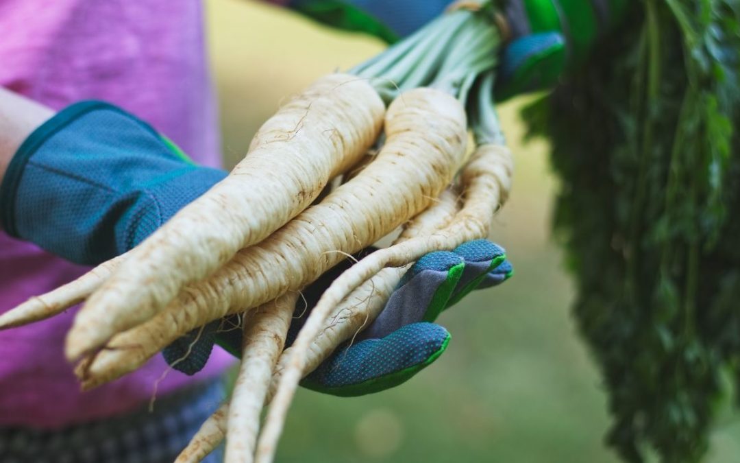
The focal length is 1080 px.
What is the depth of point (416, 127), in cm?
53.5
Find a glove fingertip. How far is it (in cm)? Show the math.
Location: (379, 361)
Edges: (307, 387), (449, 335)
Size in pixels = √((449 − 307)² + (387 − 335)²) = 151 px
True size ≈ 6.4 cm
Distance from the camera = focal length × true size / size in pixels = 1080 × 6.4 / 151 = 45.8 cm
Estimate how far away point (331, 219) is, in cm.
49.6
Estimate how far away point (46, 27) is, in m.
0.583
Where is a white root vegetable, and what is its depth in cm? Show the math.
Location: (316, 228)
Edges: (88, 385), (464, 124)
Size in pixels = √((464 − 88)² + (385 − 124)²) = 458 px
True size ≈ 21.2 cm
Distance from the camera = focal length × true size / size in pixels = 1080 × 21.2 / 458 = 50.0 cm
